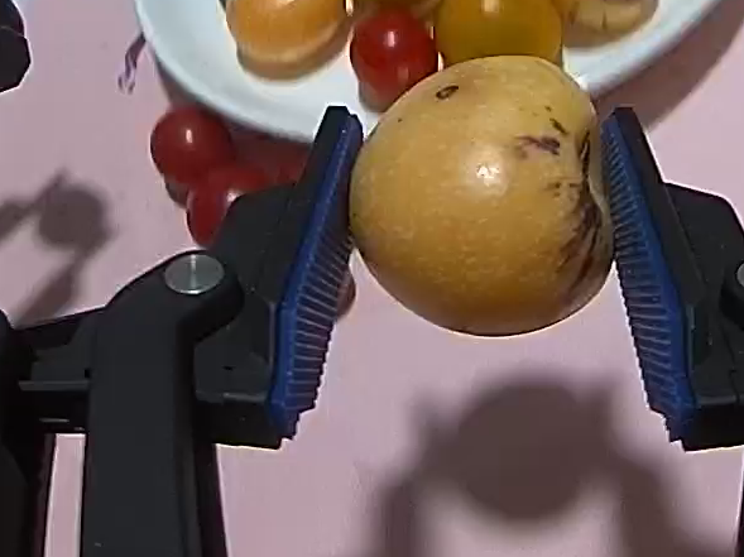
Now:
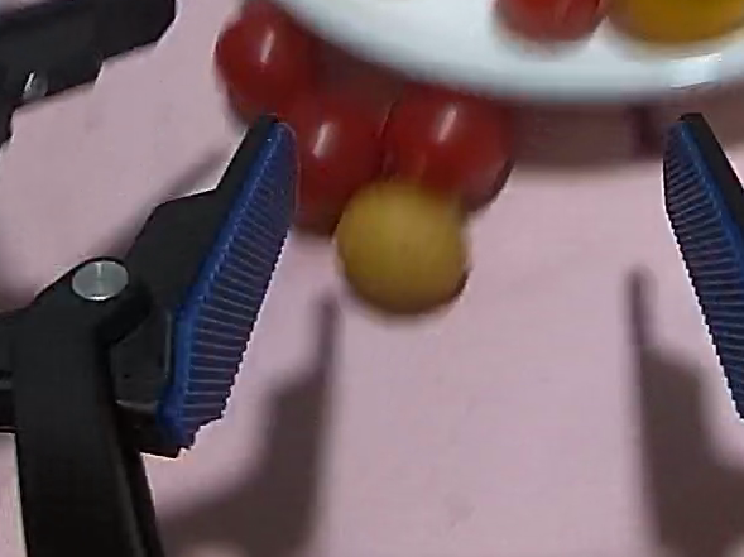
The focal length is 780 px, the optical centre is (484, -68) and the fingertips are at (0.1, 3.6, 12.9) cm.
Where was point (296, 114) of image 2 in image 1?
[211, 183]
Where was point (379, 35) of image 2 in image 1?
[275, 115]
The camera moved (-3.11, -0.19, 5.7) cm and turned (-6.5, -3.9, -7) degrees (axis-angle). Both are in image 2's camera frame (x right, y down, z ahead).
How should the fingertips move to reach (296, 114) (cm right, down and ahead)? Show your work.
In image 1: (211, 183)
Lens distortion: too large to triangulate
Depth ~ 17.5 cm
Right of the camera ~ -4.4 cm
Down from the camera ~ 4.2 cm
Offset = (right, down, depth) - fingertips = (-4.4, 4.2, 17.5) - (0.1, 3.6, 12.9) = (-4.5, 0.6, 4.6) cm
If I closed now, would that point be between the fingertips? no
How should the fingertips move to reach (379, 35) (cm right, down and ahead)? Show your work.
In image 1: (275, 115)
Lens distortion: too large to triangulate
Depth ~ 17.5 cm
Right of the camera = (x - centre x) * depth / focal length = (379 - 484) * 17.5 / 780 = -2.4 cm
Down from the camera = (y - centre y) * depth / focal length = (35 - (-68)) * 17.5 / 780 = 2.3 cm
Offset = (right, down, depth) - fingertips = (-2.4, 2.3, 17.5) - (0.1, 3.6, 12.9) = (-2.5, -1.3, 4.6) cm
If I closed now, would that point be between the fingertips? no
